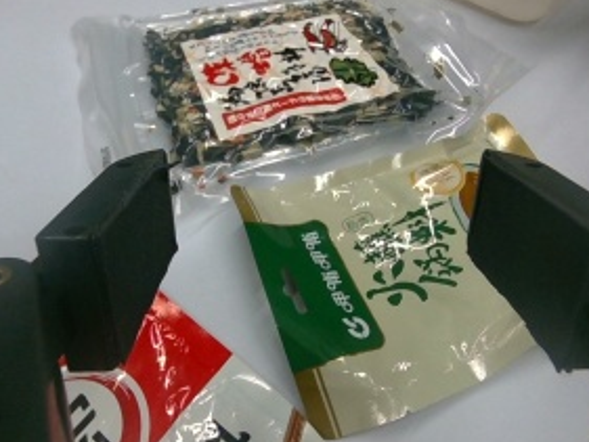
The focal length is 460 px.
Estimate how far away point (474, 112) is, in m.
0.289
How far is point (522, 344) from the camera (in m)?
0.211
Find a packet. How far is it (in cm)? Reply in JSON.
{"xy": [399, 327], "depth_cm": 21.3}
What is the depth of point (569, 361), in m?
0.082
